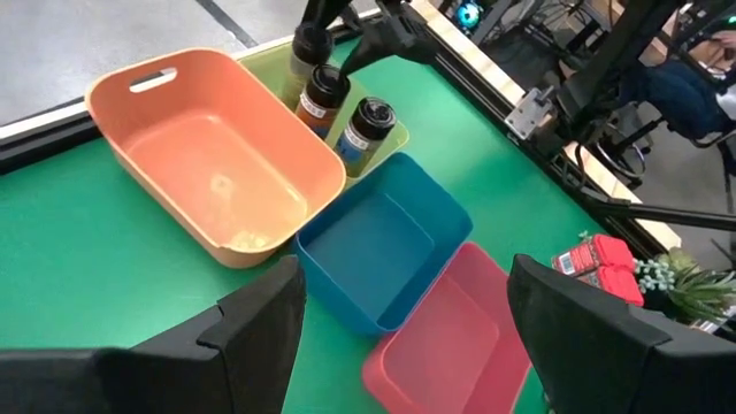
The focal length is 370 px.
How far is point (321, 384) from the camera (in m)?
0.340
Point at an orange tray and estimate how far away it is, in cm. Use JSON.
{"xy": [213, 145], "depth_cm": 41.1}
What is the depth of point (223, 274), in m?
0.351
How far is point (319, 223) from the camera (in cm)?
38.9
